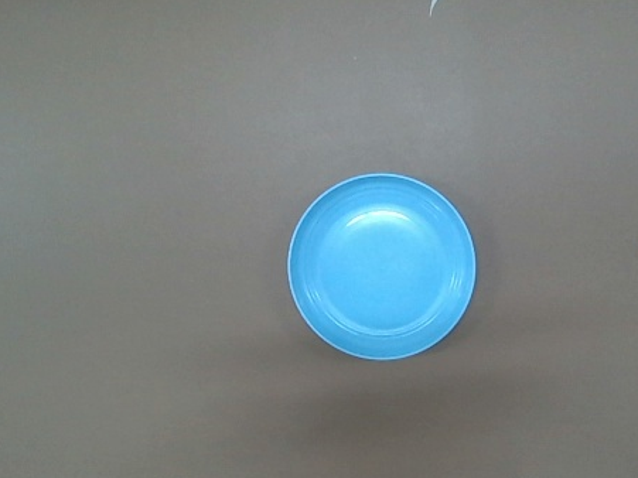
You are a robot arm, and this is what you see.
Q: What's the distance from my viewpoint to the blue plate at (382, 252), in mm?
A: 589 mm
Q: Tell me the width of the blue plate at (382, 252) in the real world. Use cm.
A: 19.6 cm
